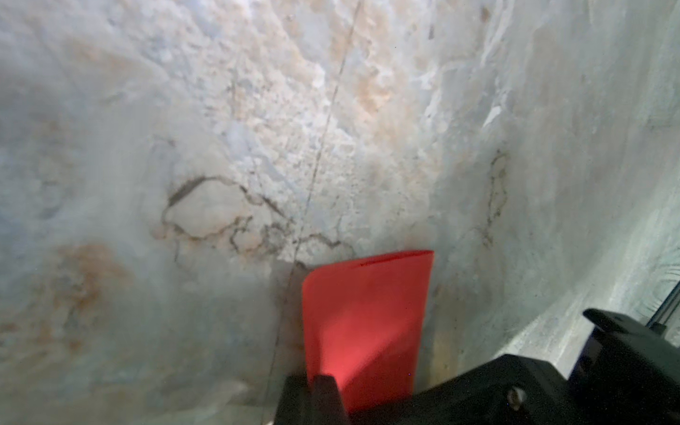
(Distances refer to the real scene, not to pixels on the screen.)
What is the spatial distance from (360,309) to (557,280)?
163 millimetres

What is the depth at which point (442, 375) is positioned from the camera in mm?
149

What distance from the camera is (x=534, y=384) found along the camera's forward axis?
11.9 centimetres

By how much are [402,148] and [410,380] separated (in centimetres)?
8.4

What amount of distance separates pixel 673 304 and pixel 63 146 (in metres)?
0.64

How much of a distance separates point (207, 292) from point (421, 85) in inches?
3.25

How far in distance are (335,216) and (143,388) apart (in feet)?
0.20

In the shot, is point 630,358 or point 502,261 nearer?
point 630,358

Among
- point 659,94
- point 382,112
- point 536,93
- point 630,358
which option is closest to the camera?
point 382,112

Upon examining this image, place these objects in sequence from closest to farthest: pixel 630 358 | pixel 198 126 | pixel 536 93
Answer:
pixel 198 126
pixel 630 358
pixel 536 93

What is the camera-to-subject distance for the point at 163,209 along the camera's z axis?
6.3 centimetres

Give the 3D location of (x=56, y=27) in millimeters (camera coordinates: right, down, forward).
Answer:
(-47, -29, 48)

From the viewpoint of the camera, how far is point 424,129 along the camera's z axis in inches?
4.15

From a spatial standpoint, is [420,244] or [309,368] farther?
[420,244]

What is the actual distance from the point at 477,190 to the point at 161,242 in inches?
4.54

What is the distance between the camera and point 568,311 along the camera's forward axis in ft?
0.76

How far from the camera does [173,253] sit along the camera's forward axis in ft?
0.22

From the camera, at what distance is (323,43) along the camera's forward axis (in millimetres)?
77

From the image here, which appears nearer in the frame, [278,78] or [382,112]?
[278,78]

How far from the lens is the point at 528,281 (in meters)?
0.18

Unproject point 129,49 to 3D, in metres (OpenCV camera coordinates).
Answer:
(-0.038, -0.028, 0.054)

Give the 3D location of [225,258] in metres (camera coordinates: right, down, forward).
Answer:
(-0.028, 0.010, 0.073)

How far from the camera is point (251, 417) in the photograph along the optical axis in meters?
0.09
